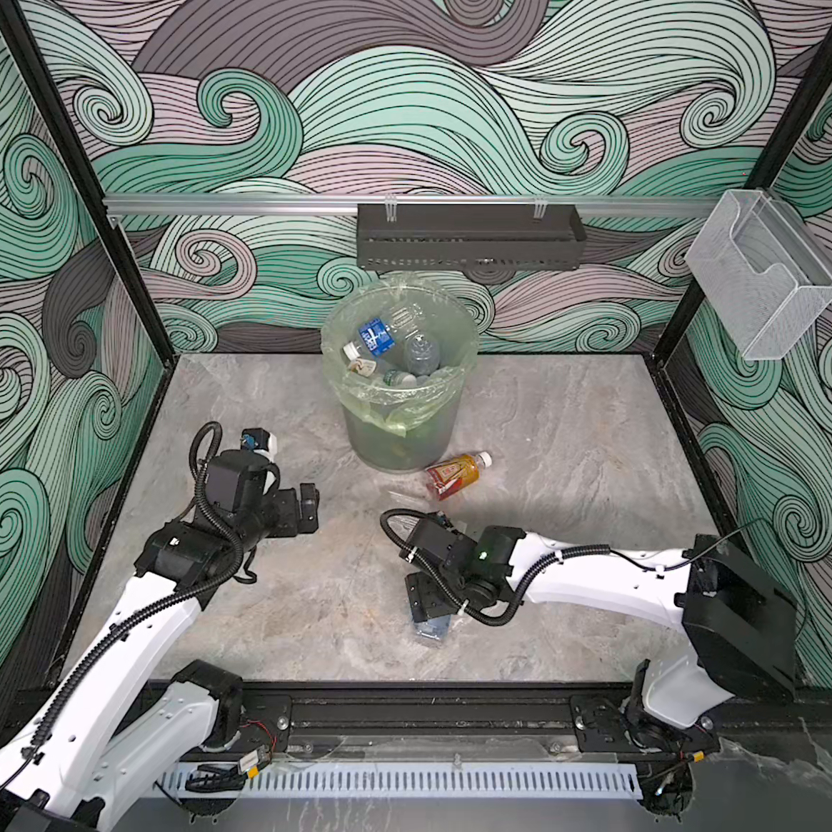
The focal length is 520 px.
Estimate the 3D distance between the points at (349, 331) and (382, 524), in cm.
41.9
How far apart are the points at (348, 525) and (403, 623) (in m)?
0.20
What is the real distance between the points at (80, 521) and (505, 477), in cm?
79.5
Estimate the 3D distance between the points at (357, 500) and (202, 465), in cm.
46.2
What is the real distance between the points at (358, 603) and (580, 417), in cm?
61.2
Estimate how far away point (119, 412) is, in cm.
107.0
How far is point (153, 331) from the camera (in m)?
1.19
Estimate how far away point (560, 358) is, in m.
1.23
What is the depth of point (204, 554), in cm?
51.7
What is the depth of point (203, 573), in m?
0.51
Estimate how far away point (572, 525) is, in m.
0.96
